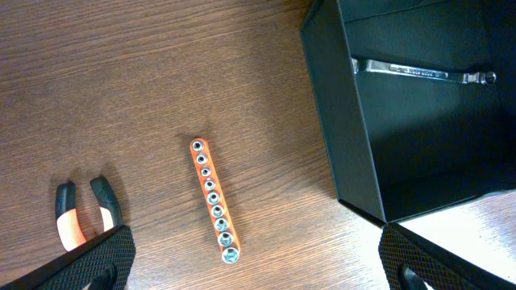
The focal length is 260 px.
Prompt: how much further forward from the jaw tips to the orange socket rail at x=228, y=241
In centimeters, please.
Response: Approximately 10.7 cm.

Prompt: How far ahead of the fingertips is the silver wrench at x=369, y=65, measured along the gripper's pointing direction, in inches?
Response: Approximately 7.7 in.

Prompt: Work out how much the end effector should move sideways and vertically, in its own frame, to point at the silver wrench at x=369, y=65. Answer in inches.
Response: Right: 4.3 in / up: 1.2 in.

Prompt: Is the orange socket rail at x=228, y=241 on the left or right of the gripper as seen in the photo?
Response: Left.

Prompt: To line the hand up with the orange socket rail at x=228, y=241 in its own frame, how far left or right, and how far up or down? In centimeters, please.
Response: Left: 2.7 cm / down: 11.3 cm.

